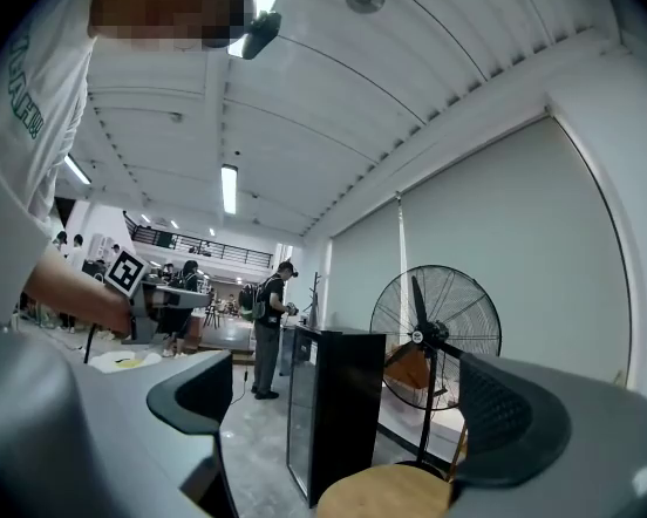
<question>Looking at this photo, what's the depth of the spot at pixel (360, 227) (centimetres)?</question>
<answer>264.8 centimetres</answer>
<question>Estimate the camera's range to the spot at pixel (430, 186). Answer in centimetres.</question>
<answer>157.8 centimetres</answer>
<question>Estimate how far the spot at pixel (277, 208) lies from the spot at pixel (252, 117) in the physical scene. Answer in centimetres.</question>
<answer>178.3 centimetres</answer>
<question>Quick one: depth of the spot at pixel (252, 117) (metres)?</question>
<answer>1.539 metres</answer>
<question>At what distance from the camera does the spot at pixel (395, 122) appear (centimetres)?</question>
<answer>143.4 centimetres</answer>
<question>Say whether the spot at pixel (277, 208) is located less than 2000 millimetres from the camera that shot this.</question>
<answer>no</answer>
